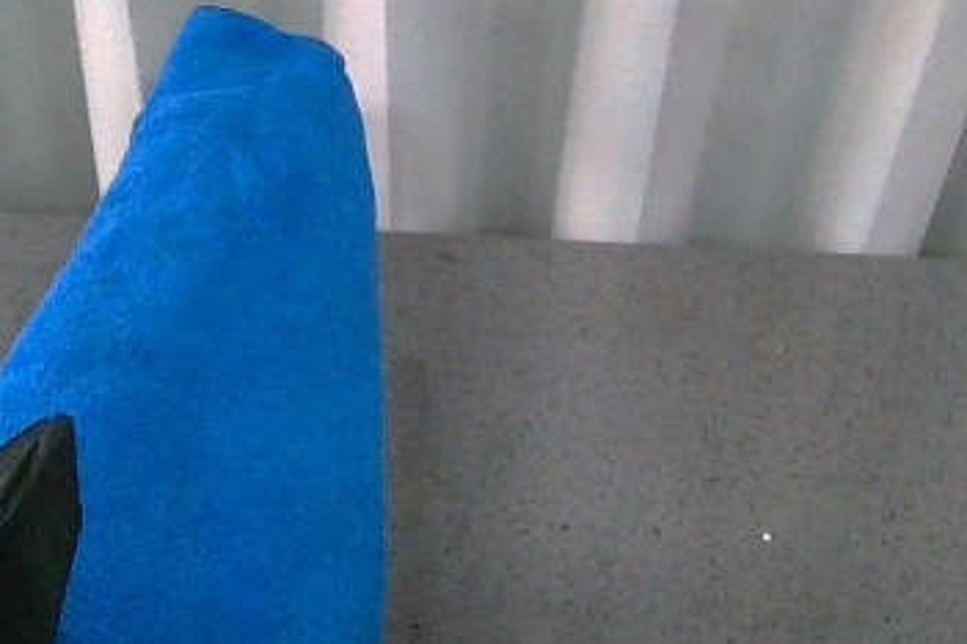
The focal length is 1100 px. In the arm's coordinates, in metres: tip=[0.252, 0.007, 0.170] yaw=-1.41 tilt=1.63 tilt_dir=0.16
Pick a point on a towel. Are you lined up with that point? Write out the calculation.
Towel: pixel (213, 383)
Spot straight below the gripper: below the picture
Offset right in the picture ≈ -0.066 m
Offset up in the picture ≈ 0.196 m
Picture right, in the arm's axes = (cos(yaw), sin(yaw)) = (cos(-1.41), sin(-1.41)) = (0.160, -0.987)
Picture up, in the arm's axes = (-sin(yaw), cos(yaw)) = (0.987, 0.160)
Move = offset right × picture right + offset up × picture up = -0.066 × (0.160, -0.987) + 0.196 × (0.987, 0.160) = (0.183, 0.097) m
New position = tip + move = (0.252, 0.007) + (0.183, 0.097) = (0.435, 0.104) m
Length of the move = √(0.183² + 0.097²) = 0.207 m
Lined up (within 0.02 m)? 0.207 ≥ 0.02, so no
